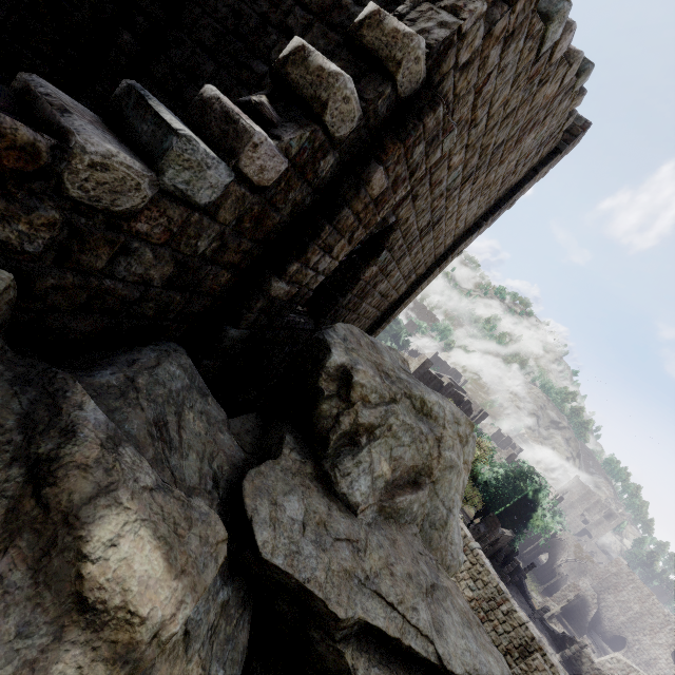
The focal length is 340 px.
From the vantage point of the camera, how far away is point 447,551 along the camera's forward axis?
7.96 m

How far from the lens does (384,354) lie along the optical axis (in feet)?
21.7

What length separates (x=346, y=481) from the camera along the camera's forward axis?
16.3 feet

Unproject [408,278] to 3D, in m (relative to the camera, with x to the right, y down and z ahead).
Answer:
(2.60, -2.14, 12.31)

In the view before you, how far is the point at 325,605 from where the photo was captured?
3.58 metres

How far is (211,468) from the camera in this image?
3.70 meters

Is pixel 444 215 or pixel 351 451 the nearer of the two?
pixel 351 451

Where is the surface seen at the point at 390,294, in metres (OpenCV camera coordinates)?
(1.92, -1.54, 12.19)

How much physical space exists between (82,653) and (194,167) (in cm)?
312

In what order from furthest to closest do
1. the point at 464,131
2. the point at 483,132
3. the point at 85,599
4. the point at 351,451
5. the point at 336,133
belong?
the point at 483,132 → the point at 464,131 → the point at 351,451 → the point at 336,133 → the point at 85,599

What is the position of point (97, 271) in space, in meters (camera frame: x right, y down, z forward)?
(-2.09, -0.57, 2.94)

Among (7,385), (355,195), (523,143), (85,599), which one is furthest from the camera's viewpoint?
(523,143)

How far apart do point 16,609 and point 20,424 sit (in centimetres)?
100

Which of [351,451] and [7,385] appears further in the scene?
[351,451]

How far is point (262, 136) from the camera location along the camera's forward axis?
303 centimetres

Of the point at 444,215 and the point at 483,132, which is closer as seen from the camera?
the point at 483,132

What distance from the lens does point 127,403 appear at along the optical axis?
10.2ft

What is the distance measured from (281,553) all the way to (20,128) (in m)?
3.97

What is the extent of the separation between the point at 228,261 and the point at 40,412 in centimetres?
248

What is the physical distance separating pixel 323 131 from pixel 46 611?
417 centimetres

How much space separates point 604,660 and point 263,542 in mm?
62494

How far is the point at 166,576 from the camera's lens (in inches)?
75.6

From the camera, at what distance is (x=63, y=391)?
232cm
